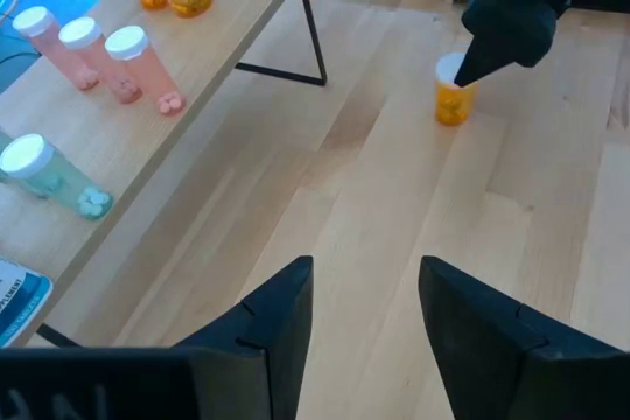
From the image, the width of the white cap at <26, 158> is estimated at 26 mm.
